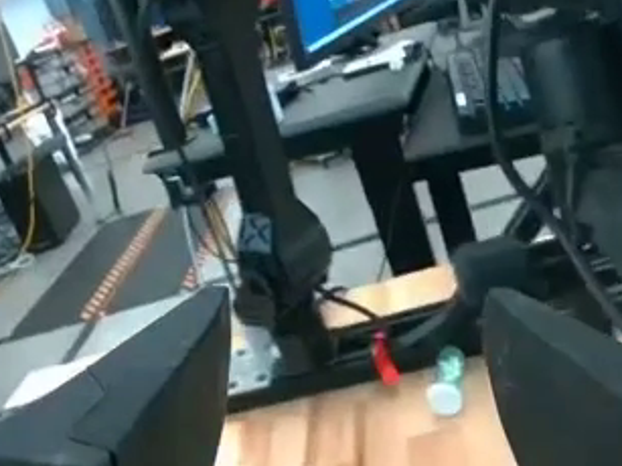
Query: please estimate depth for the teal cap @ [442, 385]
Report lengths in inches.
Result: 21.1 inches
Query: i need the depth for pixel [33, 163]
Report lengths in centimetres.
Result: 405.9 centimetres
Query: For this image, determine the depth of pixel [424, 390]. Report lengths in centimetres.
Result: 56.9 centimetres
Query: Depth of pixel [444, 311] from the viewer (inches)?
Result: 23.0 inches
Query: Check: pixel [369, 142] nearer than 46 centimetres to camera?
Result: no
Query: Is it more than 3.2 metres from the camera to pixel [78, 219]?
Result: yes
